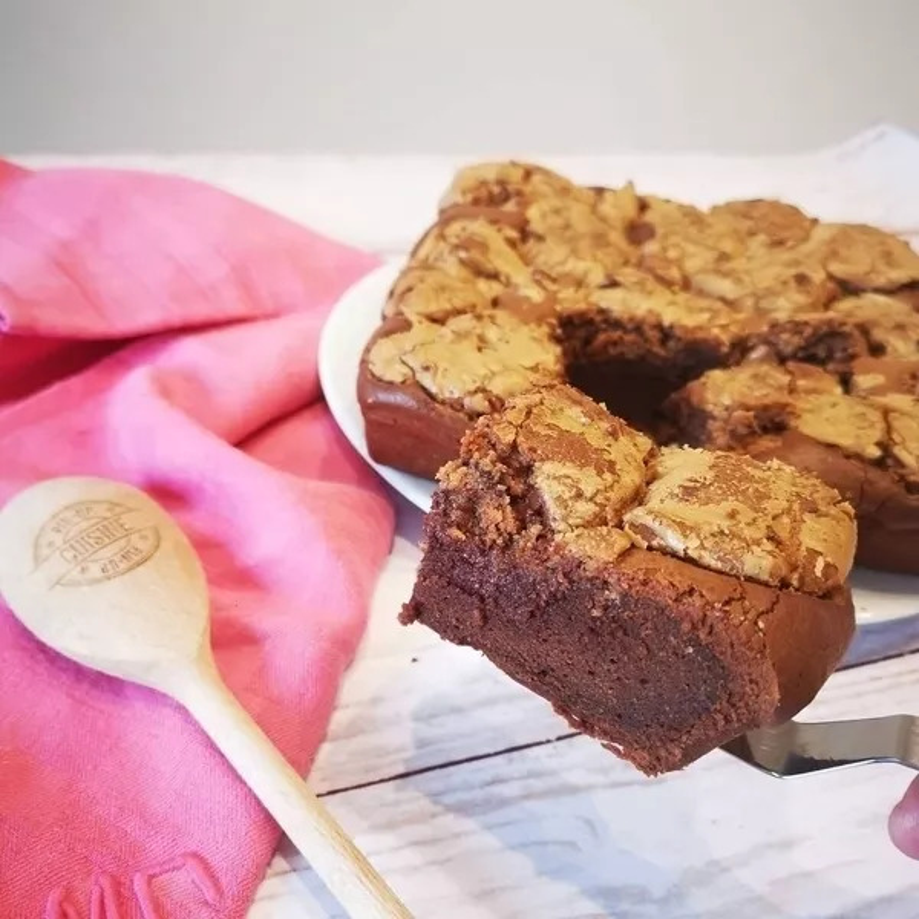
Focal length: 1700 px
Q1. Looking at this photo, what's the depth of the spoon handle? Measure in millimetres. Format: JSON
A1. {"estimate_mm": 366}

